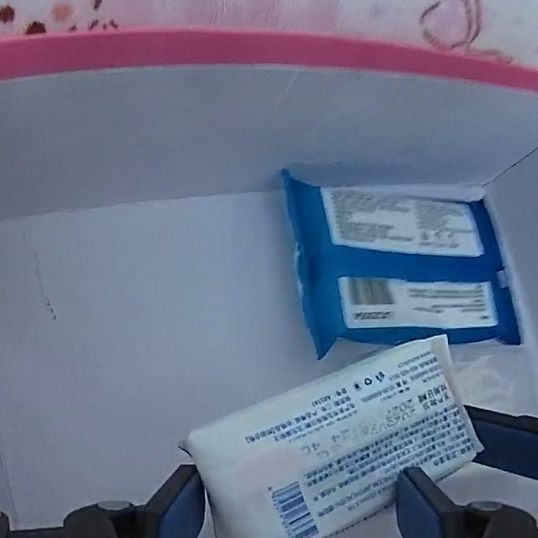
(1) If the blue wipes pack seen at (405, 266) gets towed away from the middle of the image, which side goes first, left or right? Return JSON.
Solution: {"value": "right"}
(2) Ranking the objects by how close they appear to the image's bottom edge, closest first, does the blue wipes pack seen at (405, 266) rank above the white tissue pack seen at (330, 458)? Return JSON.
Solution: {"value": "no"}
